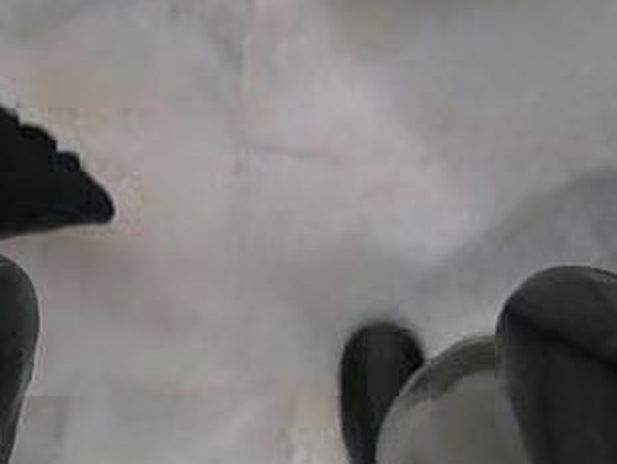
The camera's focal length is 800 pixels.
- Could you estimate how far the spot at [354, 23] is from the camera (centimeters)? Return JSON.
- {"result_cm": 59}
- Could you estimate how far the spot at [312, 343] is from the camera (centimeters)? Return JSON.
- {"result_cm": 60}
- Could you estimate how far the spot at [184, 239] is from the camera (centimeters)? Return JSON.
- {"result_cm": 59}
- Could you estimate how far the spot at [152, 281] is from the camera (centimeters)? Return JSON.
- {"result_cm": 59}
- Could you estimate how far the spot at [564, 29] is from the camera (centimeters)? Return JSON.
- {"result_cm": 61}
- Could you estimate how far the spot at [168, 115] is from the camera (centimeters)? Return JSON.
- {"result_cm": 59}
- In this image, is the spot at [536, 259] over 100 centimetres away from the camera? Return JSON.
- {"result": false}
